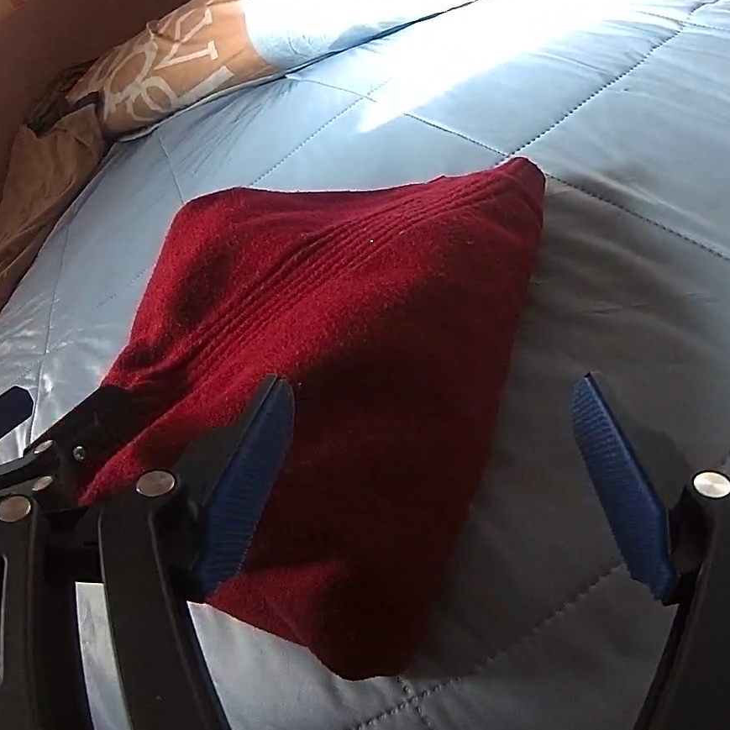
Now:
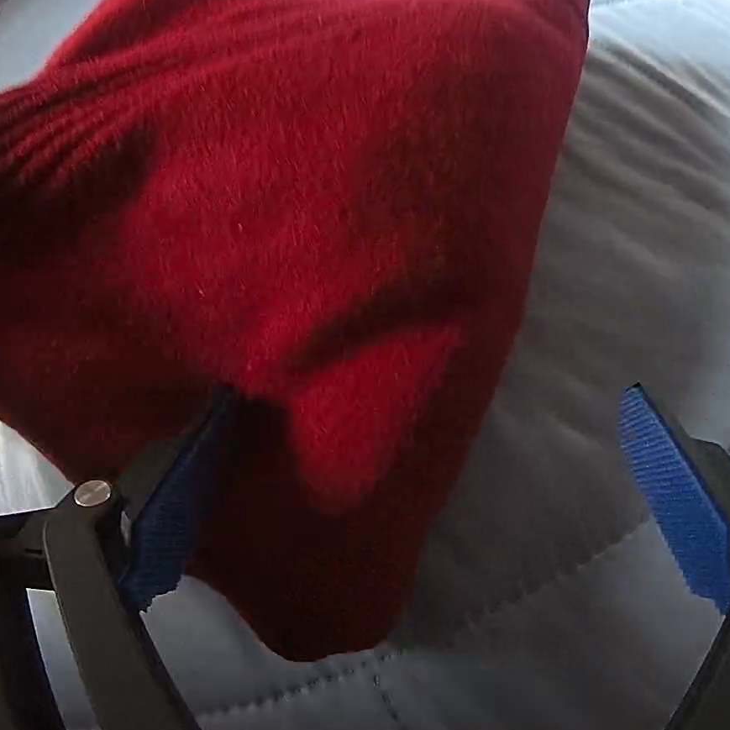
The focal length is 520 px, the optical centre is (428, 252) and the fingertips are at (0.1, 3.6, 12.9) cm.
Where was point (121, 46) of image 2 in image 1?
[206, 306]
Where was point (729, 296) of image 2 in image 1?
[676, 389]
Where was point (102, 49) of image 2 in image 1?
[193, 311]
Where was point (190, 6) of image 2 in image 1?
[241, 254]
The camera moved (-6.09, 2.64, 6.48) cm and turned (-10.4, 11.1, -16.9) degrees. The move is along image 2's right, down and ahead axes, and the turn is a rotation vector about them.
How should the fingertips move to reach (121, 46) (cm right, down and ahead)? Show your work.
Same point in image 1: (206, 306)
Lens distortion: too large to triangulate
Estimated depth ≈ 16.2 cm
Right of the camera ≈ -11.7 cm
Down from the camera ≈ -7.9 cm
From the fingertips = (right, down, depth) - fingertips = (-11.7, -7.9, 16.2) - (0.1, 3.6, 12.9) = (-11.8, -11.5, 3.3) cm
Between the fingers? no
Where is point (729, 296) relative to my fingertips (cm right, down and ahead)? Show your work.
Same point in image 1: (676, 389)
Lens distortion: too large to triangulate
Estimated depth ≈ 16.4 cm
Right of the camera ≈ 10.8 cm
Down from the camera ≈ 1.6 cm
From the fingertips = (right, down, depth) - fingertips = (10.8, 1.6, 16.4) - (0.1, 3.6, 12.9) = (10.7, -2.0, 3.5) cm
Between the fingers? no
